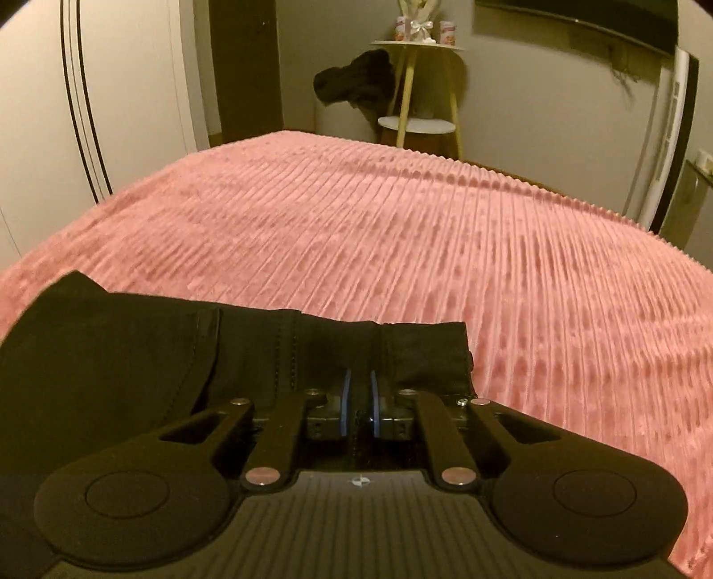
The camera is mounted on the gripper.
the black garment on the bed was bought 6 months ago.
Operator: From where this photo was taken, how far away is the surface at (248, 188)?
Robot: about 0.338 m
Operator: Say the depth of the surface at (610, 239).
Robot: about 0.261 m
Operator: camera to the surface at (283, 51) distance pls
Robot: about 1.844 m
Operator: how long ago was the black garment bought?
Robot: it was bought 6 months ago.
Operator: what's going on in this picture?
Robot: a gripper is facing a dark piece of clothing lying on a bed with a pink cover, with a small table, white cabinet doors and a wall-mounted screen in the background.
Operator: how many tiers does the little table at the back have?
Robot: it has two tiers.
Operator: The surface at (398, 302) closer than the pink ribbed blanket at (446, 245)? (yes/no)
Robot: yes
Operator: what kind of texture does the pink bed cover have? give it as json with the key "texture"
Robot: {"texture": "ribbed"}
